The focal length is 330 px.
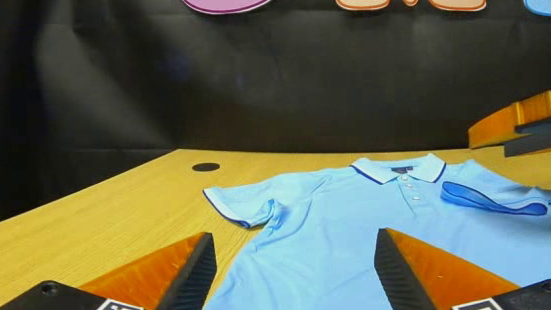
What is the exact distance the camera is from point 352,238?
29.6 centimetres

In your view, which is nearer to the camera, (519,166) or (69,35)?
(519,166)

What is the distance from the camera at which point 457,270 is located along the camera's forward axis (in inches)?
4.04

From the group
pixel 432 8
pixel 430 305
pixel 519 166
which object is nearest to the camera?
pixel 430 305

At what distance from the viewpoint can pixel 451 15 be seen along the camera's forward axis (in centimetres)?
52.4

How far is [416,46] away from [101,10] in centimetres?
71.9

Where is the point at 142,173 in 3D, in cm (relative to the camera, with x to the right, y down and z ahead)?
(-23.9, 4.5, 54.4)

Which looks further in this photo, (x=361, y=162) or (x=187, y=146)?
(x=187, y=146)

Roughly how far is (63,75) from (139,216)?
538 millimetres

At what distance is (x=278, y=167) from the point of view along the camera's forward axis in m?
0.570

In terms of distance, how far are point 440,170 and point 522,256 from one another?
27.3cm

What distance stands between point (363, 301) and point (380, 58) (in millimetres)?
526

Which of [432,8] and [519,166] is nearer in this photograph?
[519,166]

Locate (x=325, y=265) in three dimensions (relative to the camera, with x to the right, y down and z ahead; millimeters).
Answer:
(40, 108, 256)

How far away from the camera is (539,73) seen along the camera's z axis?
1.717 ft

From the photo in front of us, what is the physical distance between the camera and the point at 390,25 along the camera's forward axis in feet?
1.821

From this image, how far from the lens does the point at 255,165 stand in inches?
23.28

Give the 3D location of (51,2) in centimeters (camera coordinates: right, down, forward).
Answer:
(-59.9, -40.9, 58.9)

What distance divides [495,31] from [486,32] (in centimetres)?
2.5

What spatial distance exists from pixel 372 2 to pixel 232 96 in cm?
36.6

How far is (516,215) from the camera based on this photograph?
27.3 cm

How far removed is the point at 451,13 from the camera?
20.57 inches

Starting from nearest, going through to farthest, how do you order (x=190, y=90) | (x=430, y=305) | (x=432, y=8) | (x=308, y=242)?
(x=430, y=305)
(x=308, y=242)
(x=432, y=8)
(x=190, y=90)
